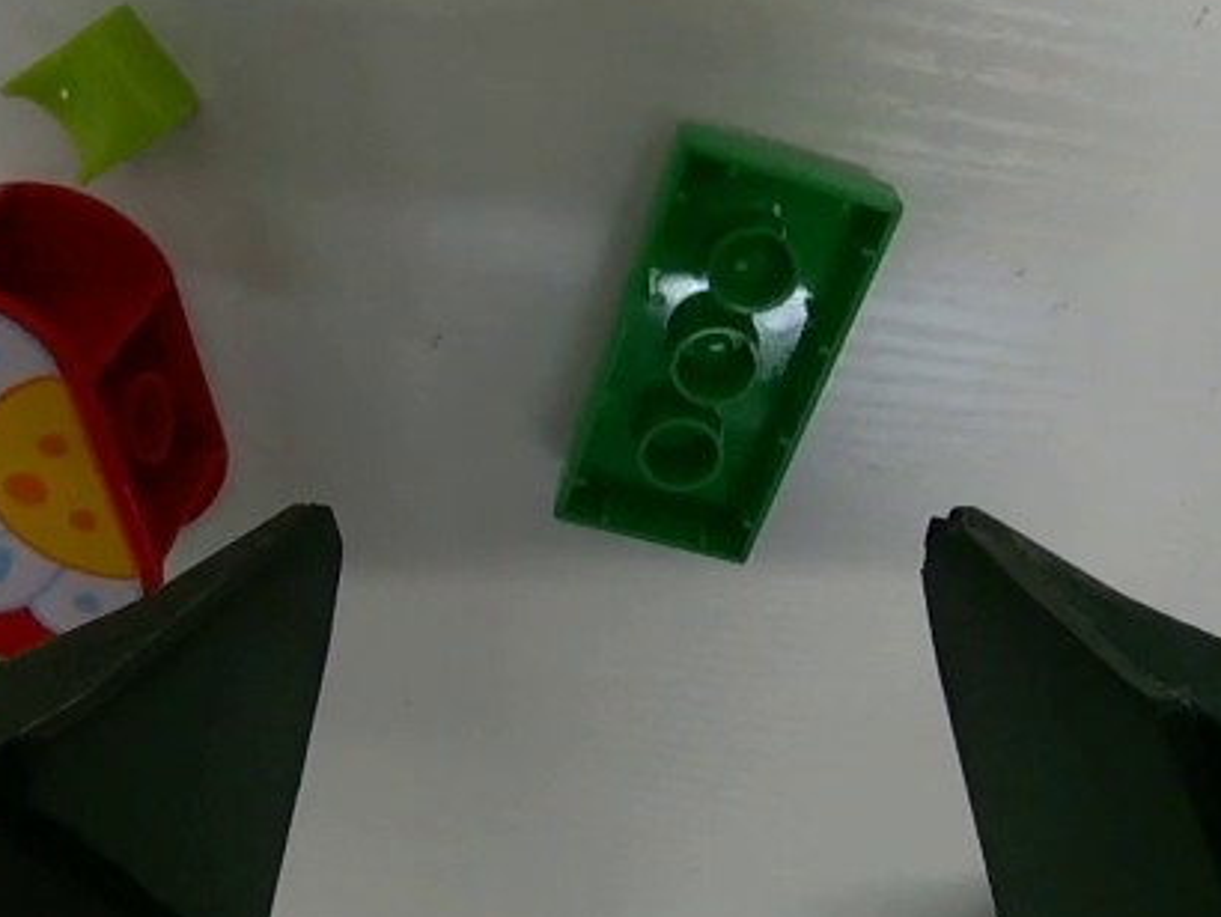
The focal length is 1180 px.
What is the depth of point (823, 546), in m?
0.200
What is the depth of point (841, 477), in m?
0.193
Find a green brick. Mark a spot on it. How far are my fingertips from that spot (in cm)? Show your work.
Where the fingertips would meet: pixel (628, 524), depth ≈ 14.9 cm
Green brick: pixel (763, 242), depth ≈ 16.2 cm
Forward = object depth - fingertip depth = 16.2 - 14.9 = 1.3 cm
Right of the fingertips ≈ 1.8 cm
Down from the fingertips ≈ -3.7 cm
Distance = √(forward² + right² + down²) = √(1.3² + 1.8² + (-3.7)²) = 4.3 cm
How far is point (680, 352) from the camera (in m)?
0.168
